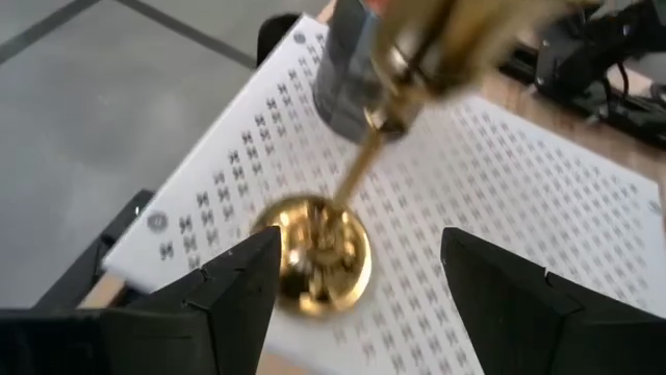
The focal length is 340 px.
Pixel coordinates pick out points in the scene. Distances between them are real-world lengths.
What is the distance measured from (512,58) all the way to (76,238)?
1.314m

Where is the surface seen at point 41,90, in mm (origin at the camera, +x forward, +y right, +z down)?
(1302, -1151, -392)

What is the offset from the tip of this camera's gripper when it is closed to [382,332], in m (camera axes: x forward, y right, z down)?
(0.059, 0.014, 0.052)

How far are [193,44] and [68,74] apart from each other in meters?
0.523

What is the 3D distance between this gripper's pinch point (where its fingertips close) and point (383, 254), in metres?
0.083

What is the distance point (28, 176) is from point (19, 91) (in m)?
0.393

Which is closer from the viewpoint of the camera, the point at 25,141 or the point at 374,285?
the point at 374,285

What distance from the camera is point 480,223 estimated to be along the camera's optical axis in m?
0.213

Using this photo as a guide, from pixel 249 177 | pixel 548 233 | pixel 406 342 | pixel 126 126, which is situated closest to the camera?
pixel 406 342

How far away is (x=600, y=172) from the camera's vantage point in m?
0.257

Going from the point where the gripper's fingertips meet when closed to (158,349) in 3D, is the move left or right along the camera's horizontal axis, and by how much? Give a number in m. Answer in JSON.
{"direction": "left", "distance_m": 0.033}

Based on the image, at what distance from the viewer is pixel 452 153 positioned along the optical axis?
0.235m

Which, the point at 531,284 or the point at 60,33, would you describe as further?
the point at 60,33

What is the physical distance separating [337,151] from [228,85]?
1459mm

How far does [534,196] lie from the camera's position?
0.763 ft

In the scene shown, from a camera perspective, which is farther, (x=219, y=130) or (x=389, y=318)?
(x=219, y=130)

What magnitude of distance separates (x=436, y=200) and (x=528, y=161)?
3.49 inches

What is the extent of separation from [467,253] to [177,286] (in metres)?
0.070

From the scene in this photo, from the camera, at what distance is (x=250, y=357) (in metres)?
0.075

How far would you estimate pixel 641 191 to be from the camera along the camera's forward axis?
0.255 meters

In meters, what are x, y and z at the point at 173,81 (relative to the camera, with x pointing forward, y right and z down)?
(1.461, -0.708, -0.474)

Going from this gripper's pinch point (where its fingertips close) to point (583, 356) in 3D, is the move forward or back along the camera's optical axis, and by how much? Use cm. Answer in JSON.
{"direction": "back", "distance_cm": 5.6}

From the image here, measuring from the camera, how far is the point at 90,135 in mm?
1261

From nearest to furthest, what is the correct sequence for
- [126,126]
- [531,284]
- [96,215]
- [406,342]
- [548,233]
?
[531,284] → [406,342] → [548,233] → [96,215] → [126,126]

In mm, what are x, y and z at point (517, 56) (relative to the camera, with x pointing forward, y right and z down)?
(562, 307, -225)

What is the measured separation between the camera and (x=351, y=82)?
7.52 inches

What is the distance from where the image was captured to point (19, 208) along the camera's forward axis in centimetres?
109.1
